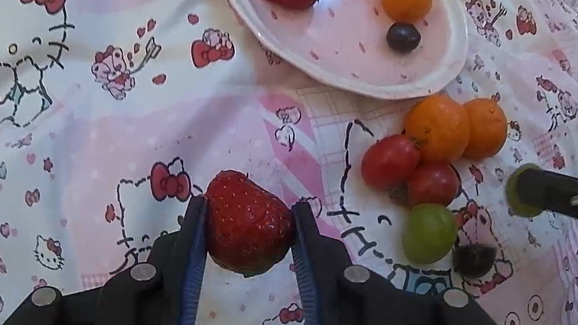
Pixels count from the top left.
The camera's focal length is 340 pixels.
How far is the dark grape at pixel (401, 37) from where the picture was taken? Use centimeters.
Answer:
About 22.3 centimeters.
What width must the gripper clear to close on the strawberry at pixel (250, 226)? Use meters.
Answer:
roughly 0.031 meters
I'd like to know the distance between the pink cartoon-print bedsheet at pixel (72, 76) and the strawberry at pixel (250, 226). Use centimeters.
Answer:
They're about 16.1 centimeters apart.
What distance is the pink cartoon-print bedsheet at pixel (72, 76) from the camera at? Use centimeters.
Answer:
About 19.5 centimeters from the camera.
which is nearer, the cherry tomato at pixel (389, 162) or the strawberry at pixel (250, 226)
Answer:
The strawberry, it seems.
